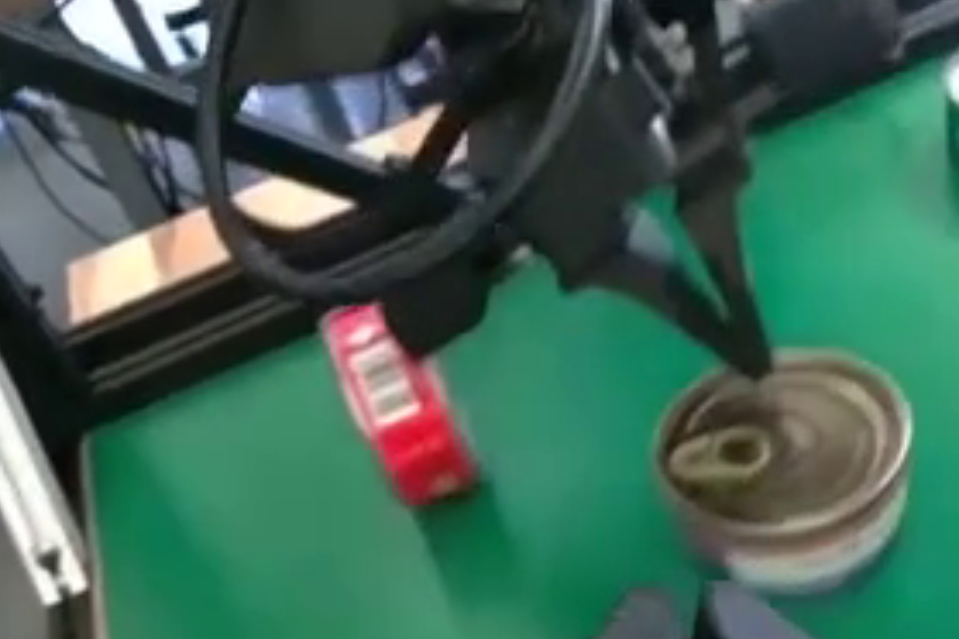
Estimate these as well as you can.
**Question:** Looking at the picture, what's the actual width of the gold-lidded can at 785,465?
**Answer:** 9 cm

